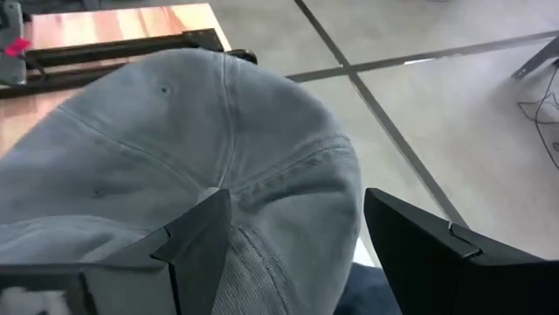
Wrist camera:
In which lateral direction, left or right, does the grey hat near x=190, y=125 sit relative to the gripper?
left
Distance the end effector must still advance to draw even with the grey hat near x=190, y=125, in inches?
about 1.7 inches
